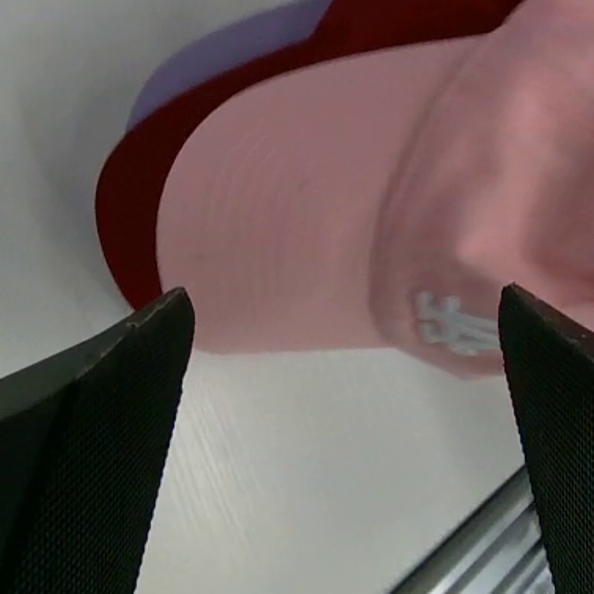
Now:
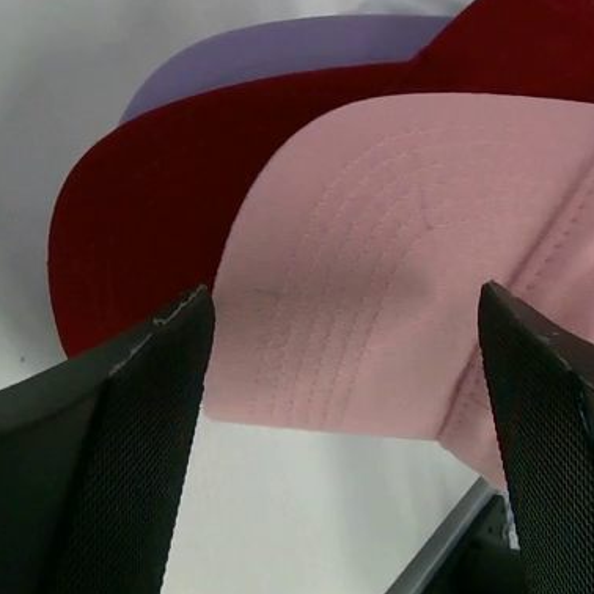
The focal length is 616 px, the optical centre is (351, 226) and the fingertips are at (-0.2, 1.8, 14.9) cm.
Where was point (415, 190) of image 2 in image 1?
[288, 156]
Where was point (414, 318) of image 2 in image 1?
[314, 259]
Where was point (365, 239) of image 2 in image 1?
[257, 203]
